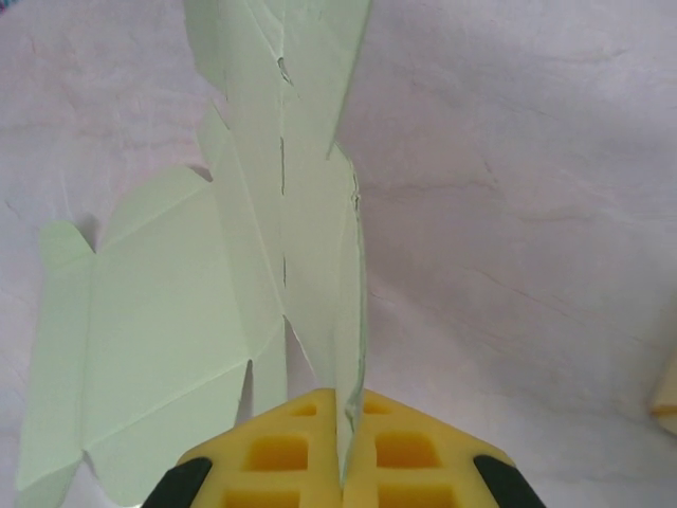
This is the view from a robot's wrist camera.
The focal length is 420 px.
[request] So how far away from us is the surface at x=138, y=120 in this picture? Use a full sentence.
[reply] In camera coordinates, the surface at x=138, y=120 has a depth of 34.4 cm.
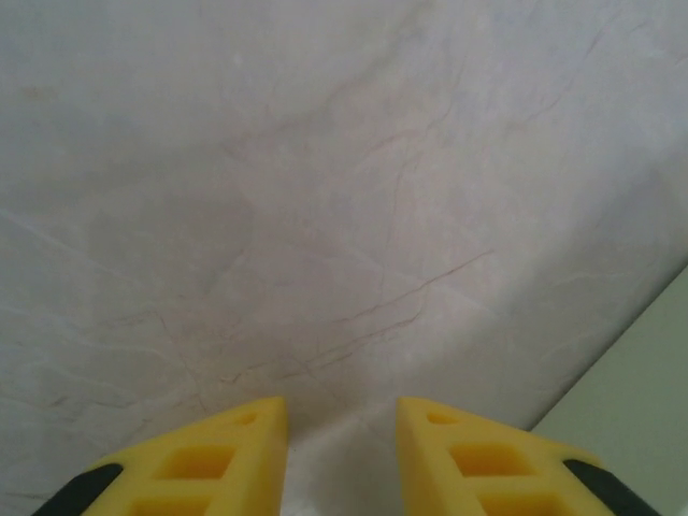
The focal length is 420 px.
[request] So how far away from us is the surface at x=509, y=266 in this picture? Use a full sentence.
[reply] In camera coordinates, the surface at x=509, y=266 has a depth of 11.7 cm.
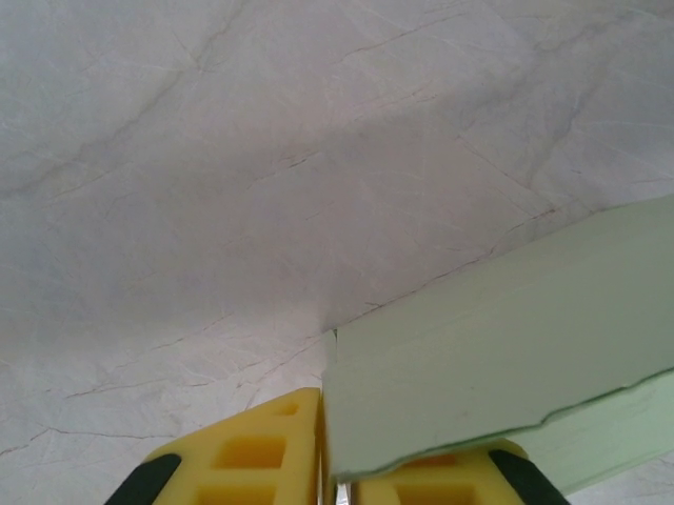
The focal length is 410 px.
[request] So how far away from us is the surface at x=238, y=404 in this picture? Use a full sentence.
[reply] In camera coordinates, the surface at x=238, y=404 has a depth of 19.4 cm.
